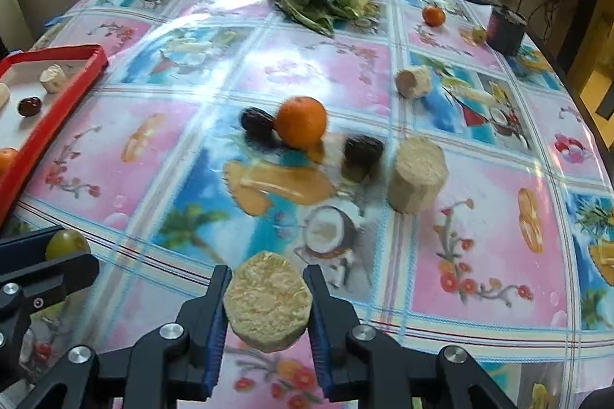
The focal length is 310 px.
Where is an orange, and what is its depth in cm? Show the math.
Position in the image: (300, 120)
Opposite edges: (289, 145), (312, 98)
Size in pixels = √((312 - 289)² + (145 - 98)²) = 52 px
True size ≈ 3.4 cm
Depth = focal length × true size / size in pixels = 310 × 3.4 / 52 = 20.3 cm
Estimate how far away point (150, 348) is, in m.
0.069
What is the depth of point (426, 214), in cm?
17.1
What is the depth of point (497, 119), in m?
0.213
